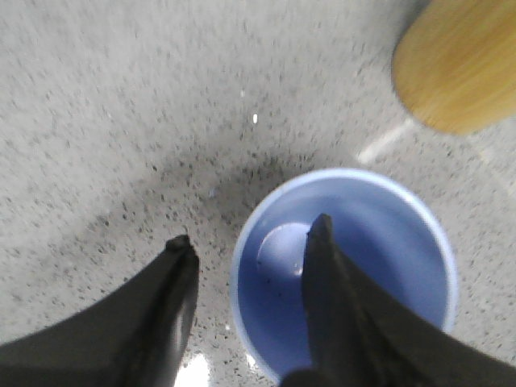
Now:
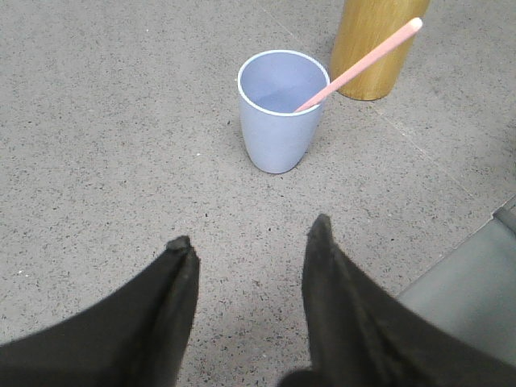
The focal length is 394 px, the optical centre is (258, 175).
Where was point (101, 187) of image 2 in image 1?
out of view
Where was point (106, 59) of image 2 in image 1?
out of view
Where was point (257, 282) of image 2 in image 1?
out of view
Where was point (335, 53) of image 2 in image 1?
[426, 53]
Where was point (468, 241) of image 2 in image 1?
out of view
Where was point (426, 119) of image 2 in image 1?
out of view
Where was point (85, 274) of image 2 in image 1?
out of view
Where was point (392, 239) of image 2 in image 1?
out of view
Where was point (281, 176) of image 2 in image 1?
hidden
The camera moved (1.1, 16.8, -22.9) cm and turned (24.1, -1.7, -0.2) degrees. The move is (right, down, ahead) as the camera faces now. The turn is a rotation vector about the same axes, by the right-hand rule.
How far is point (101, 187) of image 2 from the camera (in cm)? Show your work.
Same point in image 1: out of view, so can't triangulate
Depth ~ 39.4 cm
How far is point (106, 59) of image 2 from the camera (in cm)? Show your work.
Same point in image 1: out of view, so can't triangulate
Depth ~ 49.7 cm
